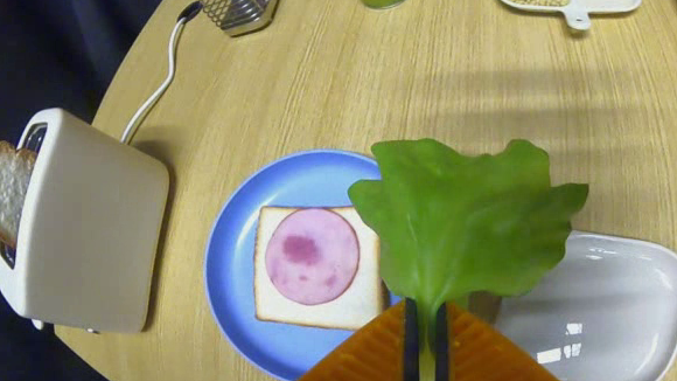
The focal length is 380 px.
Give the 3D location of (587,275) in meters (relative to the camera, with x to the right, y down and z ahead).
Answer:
(0.161, 0.071, 0.211)

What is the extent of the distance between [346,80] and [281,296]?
236 millimetres

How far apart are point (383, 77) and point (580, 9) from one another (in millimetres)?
204

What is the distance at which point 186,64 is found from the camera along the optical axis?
0.496 meters

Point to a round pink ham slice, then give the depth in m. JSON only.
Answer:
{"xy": [313, 255], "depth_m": 0.279}

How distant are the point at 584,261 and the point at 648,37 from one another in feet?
0.811

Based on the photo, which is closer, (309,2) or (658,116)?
(658,116)

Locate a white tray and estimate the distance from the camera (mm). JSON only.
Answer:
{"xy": [616, 307], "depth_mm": 196}

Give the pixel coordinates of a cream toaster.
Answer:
(85, 236)

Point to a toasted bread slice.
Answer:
[4, 191]

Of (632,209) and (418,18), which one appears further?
(418,18)

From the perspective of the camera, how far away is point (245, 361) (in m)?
0.309

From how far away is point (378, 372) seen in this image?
3.84 inches

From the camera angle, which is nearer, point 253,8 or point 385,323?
point 385,323

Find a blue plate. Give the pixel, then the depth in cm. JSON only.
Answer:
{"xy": [238, 242], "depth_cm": 33.4}

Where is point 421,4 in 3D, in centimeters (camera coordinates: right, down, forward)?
(8.1, -23.0, 36.0)

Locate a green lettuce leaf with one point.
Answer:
[466, 220]

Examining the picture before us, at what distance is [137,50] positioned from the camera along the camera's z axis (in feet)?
1.943

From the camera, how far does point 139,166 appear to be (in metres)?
0.365

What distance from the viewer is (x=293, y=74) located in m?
0.398

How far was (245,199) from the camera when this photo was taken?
0.333 m

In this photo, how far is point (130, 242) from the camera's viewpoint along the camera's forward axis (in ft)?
1.145

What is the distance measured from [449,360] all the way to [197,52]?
21.24 inches
